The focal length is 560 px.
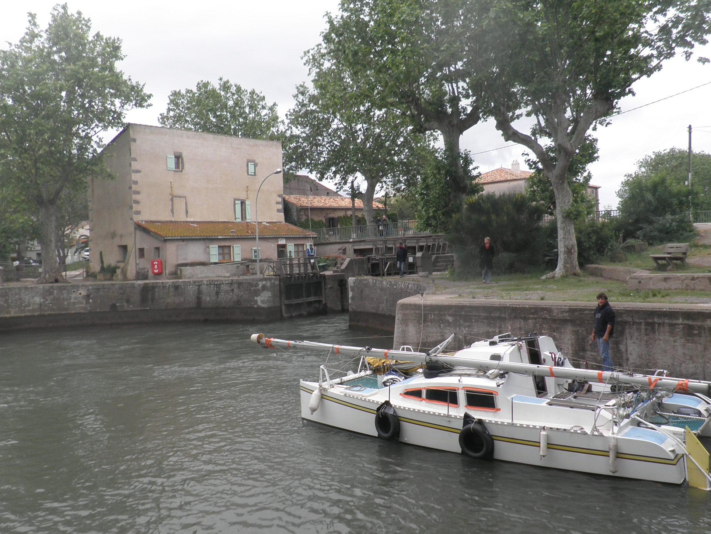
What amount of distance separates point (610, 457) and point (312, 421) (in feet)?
22.3

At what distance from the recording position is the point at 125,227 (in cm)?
4015

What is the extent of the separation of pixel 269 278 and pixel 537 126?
1815 cm

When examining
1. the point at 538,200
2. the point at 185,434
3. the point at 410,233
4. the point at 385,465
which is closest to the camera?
the point at 385,465

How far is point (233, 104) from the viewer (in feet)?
193

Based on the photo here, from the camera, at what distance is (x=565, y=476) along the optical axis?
10165mm

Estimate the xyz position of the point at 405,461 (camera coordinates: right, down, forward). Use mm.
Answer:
(997, 3874, 11293)

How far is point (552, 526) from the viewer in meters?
8.47

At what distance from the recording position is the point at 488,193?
28268 millimetres

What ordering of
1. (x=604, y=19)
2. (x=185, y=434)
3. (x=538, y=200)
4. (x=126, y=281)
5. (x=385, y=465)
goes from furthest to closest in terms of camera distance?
(x=126, y=281)
(x=538, y=200)
(x=604, y=19)
(x=185, y=434)
(x=385, y=465)

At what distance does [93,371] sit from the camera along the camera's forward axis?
20586 mm

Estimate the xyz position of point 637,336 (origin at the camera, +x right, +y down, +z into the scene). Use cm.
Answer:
(672, 166, 1337)

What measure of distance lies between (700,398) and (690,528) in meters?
4.38

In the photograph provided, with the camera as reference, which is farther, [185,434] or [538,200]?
[538,200]

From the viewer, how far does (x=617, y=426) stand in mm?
10010

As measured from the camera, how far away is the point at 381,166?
52.9 m

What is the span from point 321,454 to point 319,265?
32.2 metres

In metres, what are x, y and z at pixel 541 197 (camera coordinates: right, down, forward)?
(8.50, -3.16, 25.58)

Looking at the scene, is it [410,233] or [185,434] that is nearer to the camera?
[185,434]

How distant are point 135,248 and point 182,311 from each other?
796 cm

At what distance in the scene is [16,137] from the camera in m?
34.5

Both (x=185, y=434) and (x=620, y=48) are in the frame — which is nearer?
(x=185, y=434)

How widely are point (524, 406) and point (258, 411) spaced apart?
7024 mm
